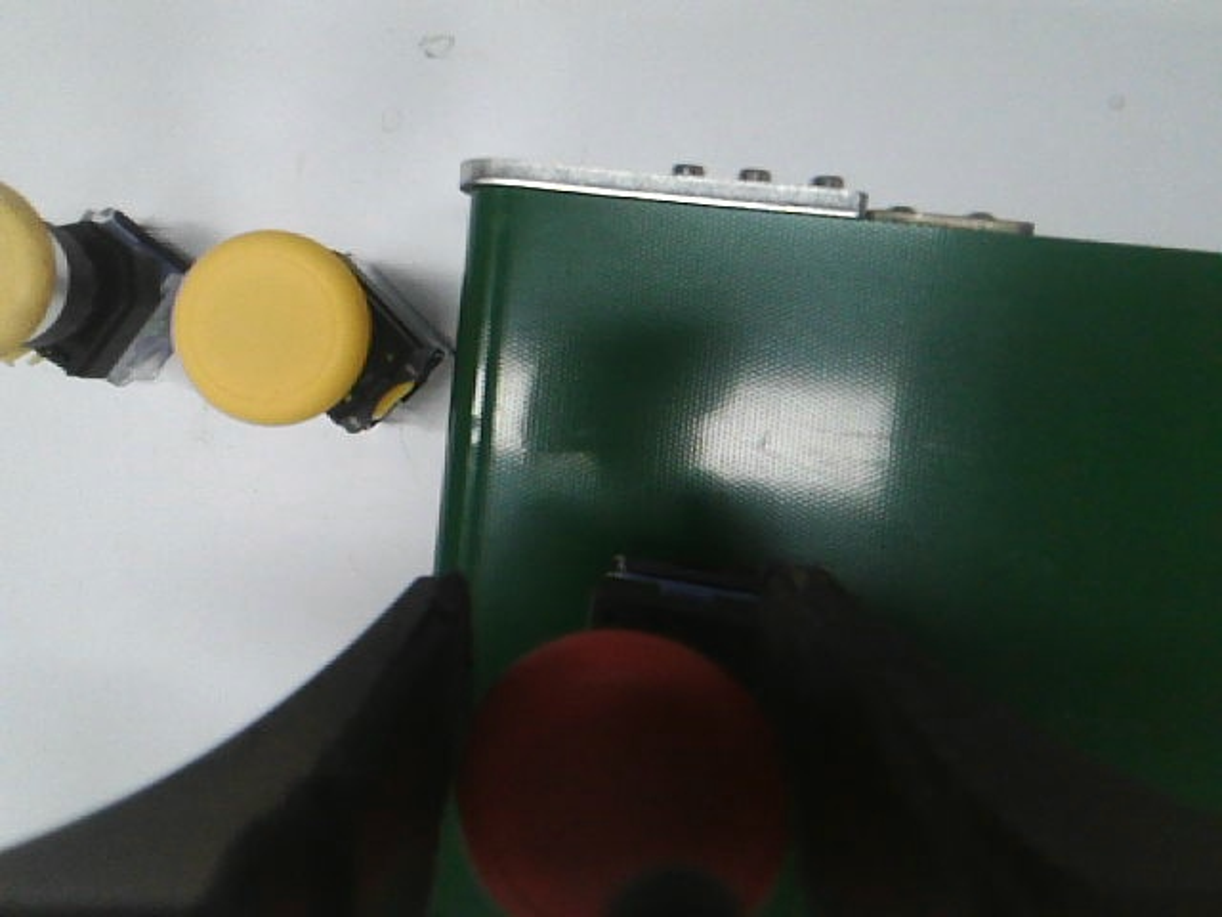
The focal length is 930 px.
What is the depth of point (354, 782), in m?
0.080
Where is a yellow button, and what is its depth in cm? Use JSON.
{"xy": [273, 325], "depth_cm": 18.5}
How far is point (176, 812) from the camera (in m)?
0.069
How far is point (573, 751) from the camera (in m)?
0.107
